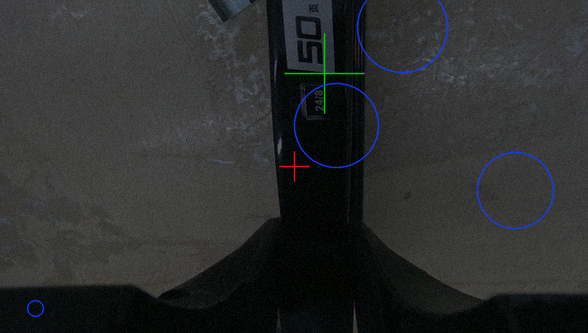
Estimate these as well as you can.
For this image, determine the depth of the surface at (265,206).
0.183 m
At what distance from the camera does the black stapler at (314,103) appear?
0.105 m
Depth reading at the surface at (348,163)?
0.111 m
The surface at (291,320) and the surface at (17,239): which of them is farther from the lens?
the surface at (17,239)
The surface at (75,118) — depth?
0.168 m
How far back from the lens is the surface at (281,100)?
0.106 m
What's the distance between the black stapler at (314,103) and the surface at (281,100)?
0.009 m
